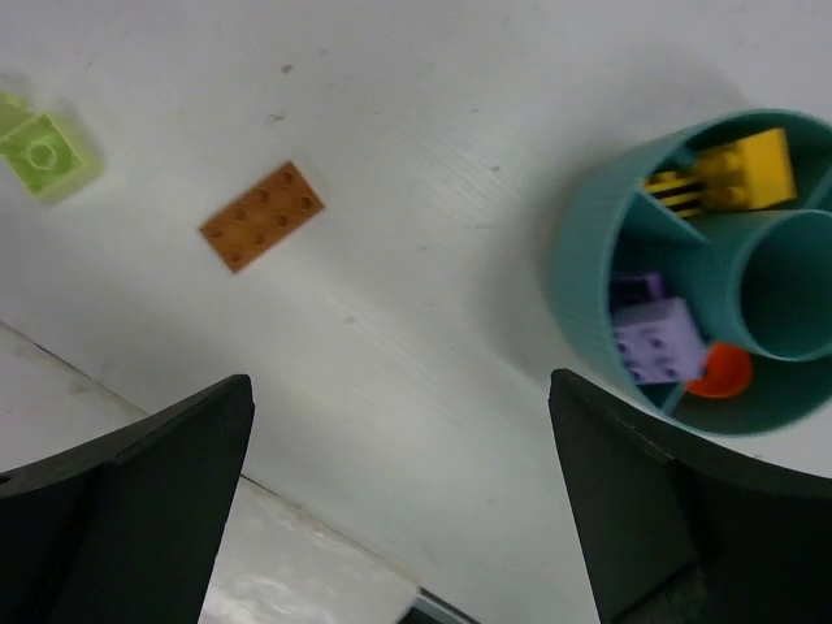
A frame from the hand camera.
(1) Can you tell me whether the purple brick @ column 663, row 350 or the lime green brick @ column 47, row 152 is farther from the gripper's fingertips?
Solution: The lime green brick
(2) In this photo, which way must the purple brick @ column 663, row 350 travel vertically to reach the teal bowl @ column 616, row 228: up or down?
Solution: Up
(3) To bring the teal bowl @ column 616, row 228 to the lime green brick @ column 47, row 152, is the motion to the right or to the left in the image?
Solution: Left
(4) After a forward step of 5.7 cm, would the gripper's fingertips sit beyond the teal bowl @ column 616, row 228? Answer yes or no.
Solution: No
